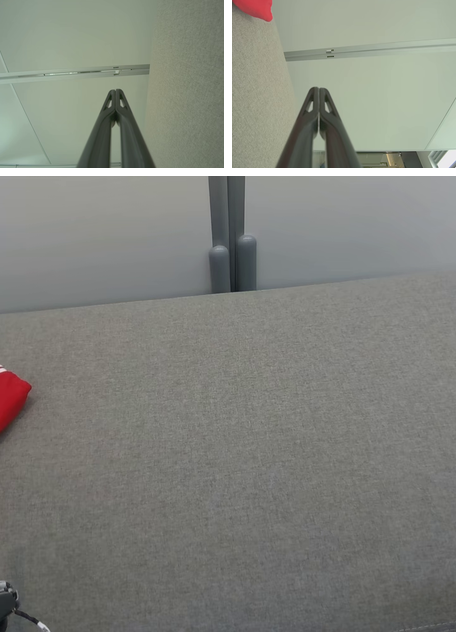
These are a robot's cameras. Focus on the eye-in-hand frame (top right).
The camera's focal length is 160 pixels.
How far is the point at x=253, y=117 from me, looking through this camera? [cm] 20.3 cm
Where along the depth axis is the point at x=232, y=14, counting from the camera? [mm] 162 mm
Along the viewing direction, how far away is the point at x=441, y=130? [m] 1.188 m
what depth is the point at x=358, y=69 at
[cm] 82.1 cm
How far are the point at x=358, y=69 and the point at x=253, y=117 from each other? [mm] 661 mm
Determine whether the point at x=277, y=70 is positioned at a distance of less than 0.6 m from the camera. yes
